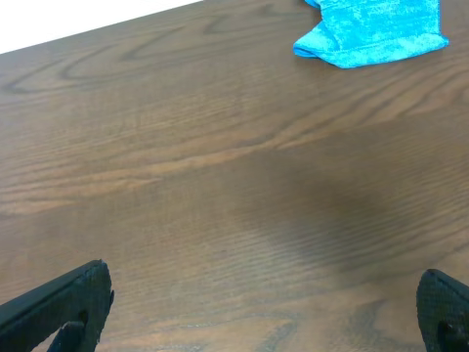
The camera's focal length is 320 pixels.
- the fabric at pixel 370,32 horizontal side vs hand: right
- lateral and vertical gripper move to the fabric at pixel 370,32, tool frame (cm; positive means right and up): [14, 7]
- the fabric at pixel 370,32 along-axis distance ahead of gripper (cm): 39
